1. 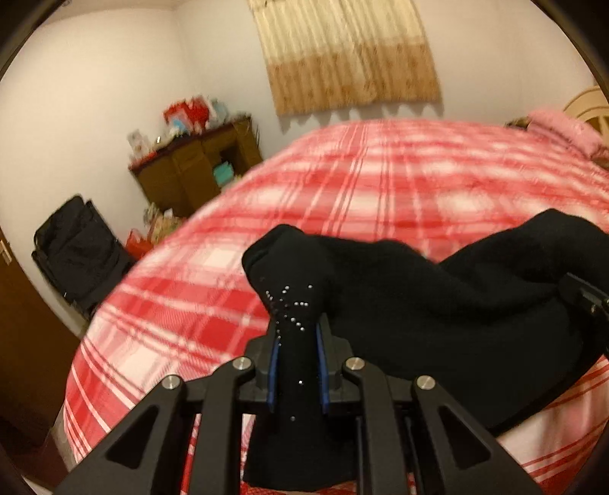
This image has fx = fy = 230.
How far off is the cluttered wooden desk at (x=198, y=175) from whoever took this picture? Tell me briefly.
Maybe 155.0 centimetres.
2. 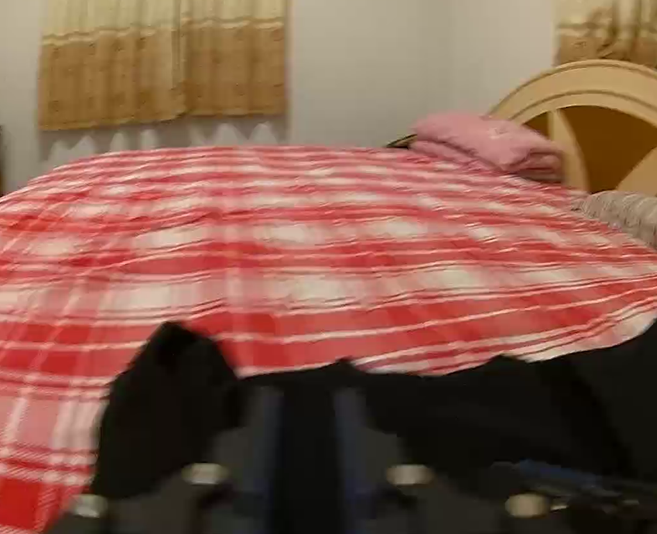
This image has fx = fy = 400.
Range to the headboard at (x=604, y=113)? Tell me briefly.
112.3 centimetres or so.
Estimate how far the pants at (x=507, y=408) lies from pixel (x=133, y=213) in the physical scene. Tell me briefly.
About 58.2 centimetres.
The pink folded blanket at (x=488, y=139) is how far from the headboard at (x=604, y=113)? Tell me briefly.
Close to 50.1 centimetres.
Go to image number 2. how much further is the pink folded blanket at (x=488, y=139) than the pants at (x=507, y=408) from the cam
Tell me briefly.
By about 105.5 centimetres.
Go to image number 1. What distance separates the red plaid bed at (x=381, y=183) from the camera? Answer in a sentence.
The red plaid bed at (x=381, y=183) sits about 35.8 centimetres away.
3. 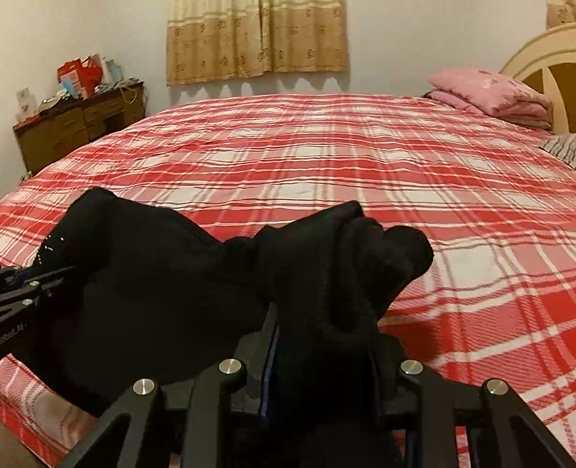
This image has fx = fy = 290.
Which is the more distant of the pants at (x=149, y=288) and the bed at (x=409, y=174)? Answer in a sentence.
The bed is deeper.
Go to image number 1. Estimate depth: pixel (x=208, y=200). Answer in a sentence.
The depth is 166.1 centimetres.
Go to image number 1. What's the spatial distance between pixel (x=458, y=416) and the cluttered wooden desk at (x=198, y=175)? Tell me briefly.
Roughly 182.6 centimetres.
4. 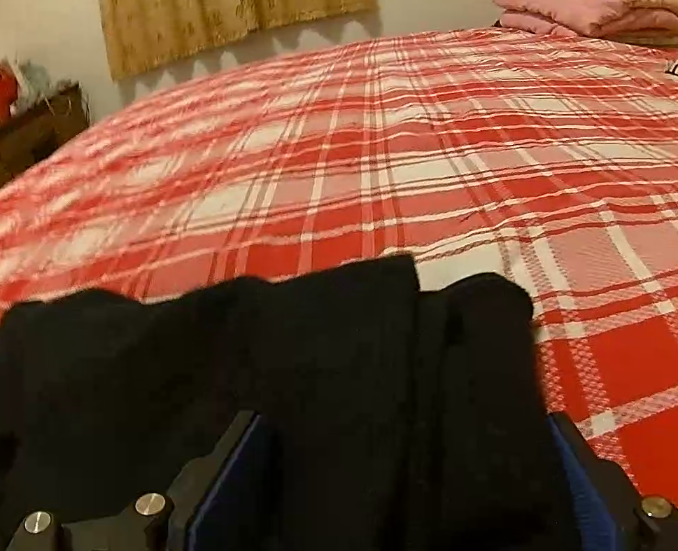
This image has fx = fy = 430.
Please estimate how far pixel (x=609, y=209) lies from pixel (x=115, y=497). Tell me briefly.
approx 25.0 centimetres
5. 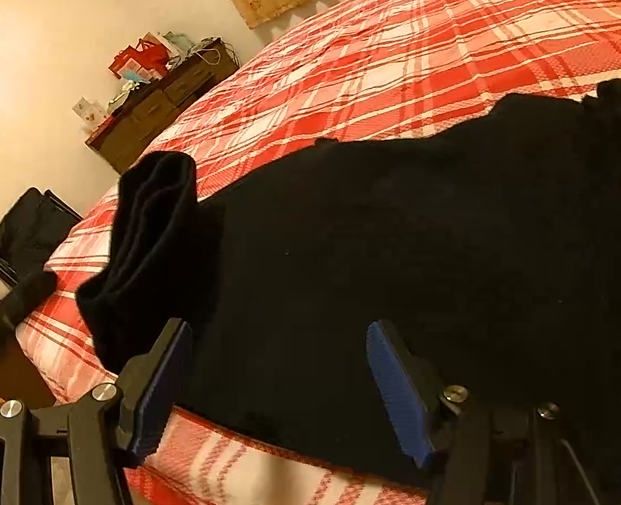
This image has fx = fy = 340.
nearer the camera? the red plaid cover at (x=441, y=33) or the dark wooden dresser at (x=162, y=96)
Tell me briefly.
Should be the red plaid cover.
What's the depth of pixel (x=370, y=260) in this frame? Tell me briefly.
Close to 14.9 centimetres.
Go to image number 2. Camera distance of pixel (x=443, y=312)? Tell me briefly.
Depth: 36.3 centimetres.
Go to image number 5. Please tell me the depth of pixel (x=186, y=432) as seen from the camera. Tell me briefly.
About 14.0 centimetres.
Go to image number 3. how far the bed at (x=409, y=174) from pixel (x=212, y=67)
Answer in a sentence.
That's roughly 222.8 centimetres.
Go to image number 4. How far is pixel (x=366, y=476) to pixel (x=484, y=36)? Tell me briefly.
~120.6 centimetres
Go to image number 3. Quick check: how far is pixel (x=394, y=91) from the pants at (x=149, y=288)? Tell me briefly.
Approximately 234.3 centimetres.
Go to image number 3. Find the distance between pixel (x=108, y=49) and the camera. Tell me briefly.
202.6 centimetres or so.
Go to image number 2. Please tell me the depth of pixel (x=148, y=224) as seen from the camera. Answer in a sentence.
It's roughly 52.7 centimetres from the lens.
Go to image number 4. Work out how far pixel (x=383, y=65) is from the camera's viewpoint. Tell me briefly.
Around 75.9 centimetres.
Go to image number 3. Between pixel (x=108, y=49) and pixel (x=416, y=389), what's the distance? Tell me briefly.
Roughly 325.5 centimetres in a straight line.
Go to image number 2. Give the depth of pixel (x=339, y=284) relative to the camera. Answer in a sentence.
It's roughly 40.2 centimetres from the lens.
